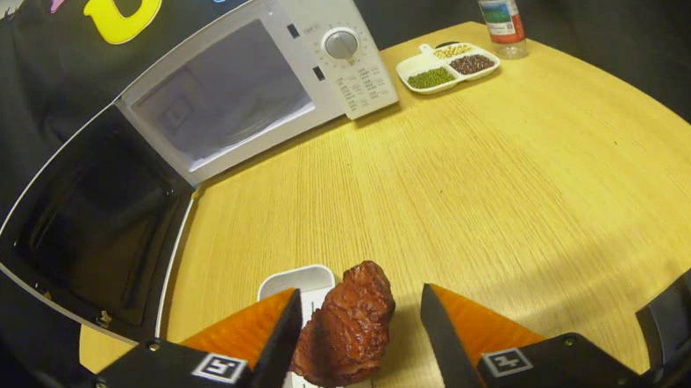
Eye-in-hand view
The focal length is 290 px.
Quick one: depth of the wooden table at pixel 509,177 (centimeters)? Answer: approx. 23.5 cm
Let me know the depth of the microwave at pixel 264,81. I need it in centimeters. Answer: approx. 36.9 cm
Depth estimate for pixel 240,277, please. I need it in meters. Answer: approx. 0.305 m
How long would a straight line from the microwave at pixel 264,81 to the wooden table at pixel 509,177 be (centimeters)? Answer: approx. 34.5 cm
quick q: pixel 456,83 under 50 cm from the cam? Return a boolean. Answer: true
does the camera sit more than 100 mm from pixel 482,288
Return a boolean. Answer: true
